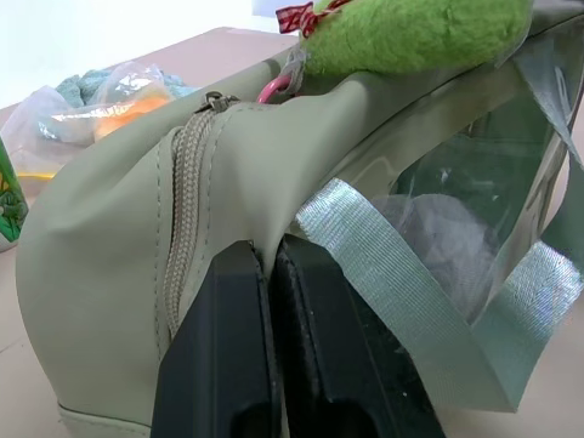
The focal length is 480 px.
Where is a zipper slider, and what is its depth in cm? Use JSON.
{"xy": [215, 101], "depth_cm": 12.9}
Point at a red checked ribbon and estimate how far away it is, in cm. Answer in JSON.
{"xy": [296, 12], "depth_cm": 14.2}
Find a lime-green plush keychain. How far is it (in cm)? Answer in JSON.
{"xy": [463, 15], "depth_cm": 10.2}
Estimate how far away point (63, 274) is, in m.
0.131
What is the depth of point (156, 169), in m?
0.117
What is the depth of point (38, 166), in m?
0.423
